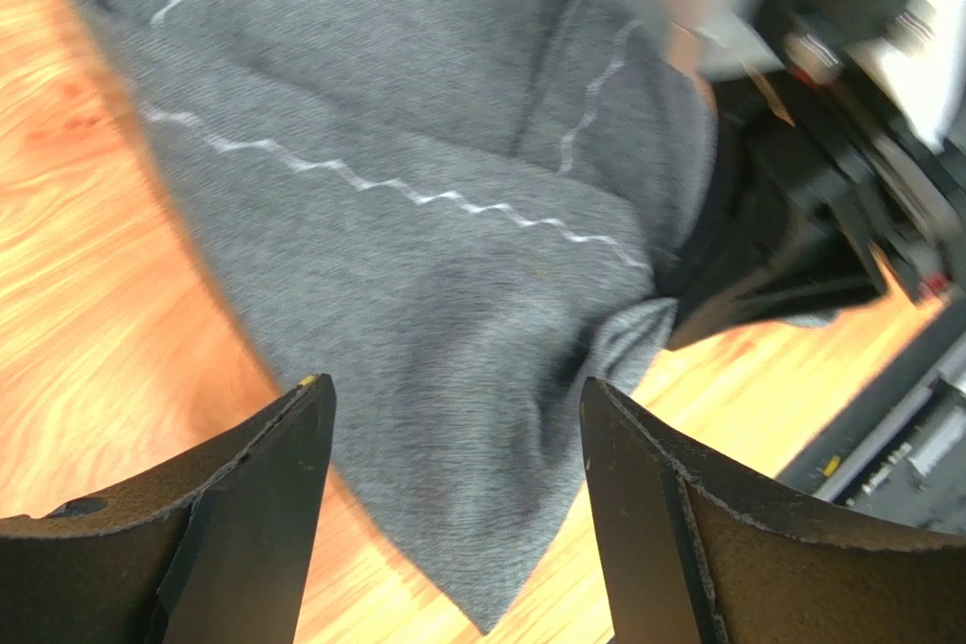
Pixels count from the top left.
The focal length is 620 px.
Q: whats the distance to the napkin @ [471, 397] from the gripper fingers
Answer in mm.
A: approx. 69 millimeters
